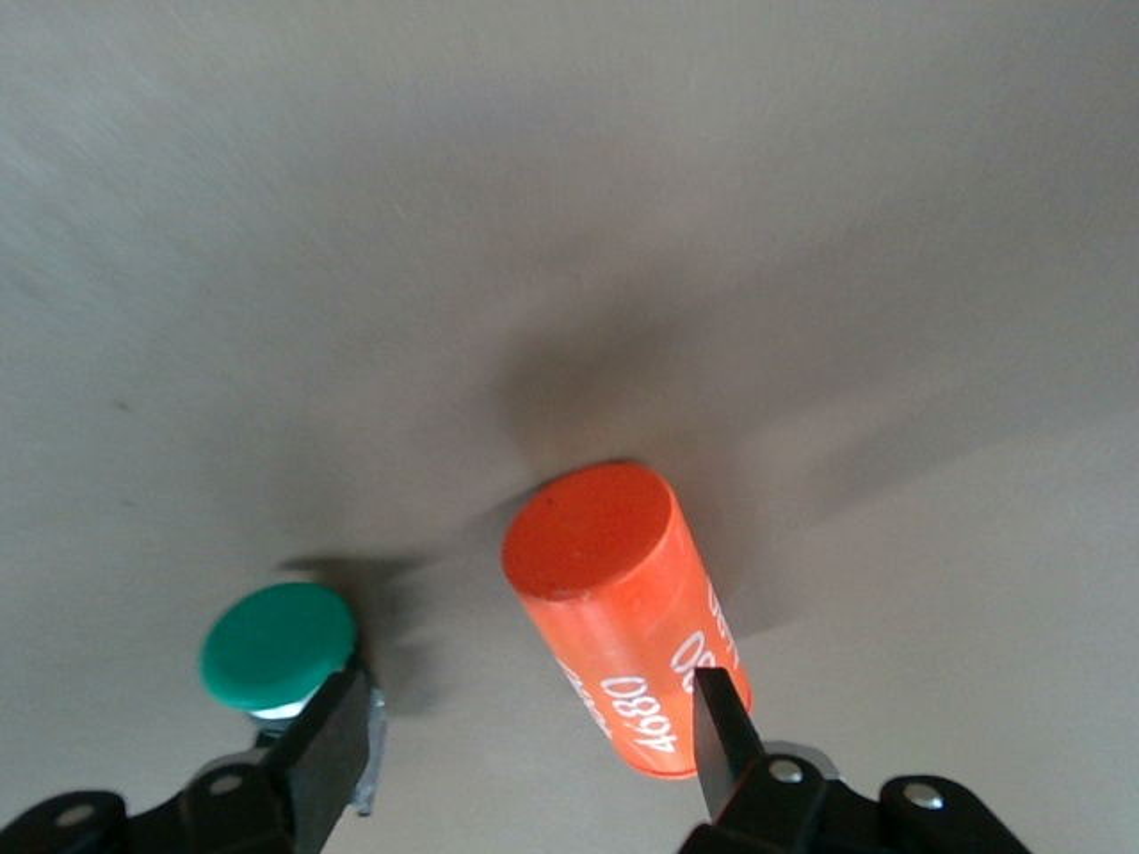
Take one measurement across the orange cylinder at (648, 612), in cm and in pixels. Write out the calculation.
Real span ≈ 4.2 cm
Opposite edges: (561, 664), (707, 578)
Span in pixels = √((707 − 561)² + (664 − 578)²) = 169 px
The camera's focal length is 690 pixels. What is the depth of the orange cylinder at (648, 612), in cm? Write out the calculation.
Distance from the camera = focal length × real span ÷ span in pixels = 690 × 4.2 ÷ 169 = 17.1 cm
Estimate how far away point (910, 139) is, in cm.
14.3
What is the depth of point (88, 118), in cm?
13.4
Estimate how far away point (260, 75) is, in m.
0.131
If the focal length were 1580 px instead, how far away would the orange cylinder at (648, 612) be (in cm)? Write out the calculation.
Distance from the camera = focal length × real span ÷ span in pixels = 1580 × 4.2 ÷ 169 = 39.3 cm
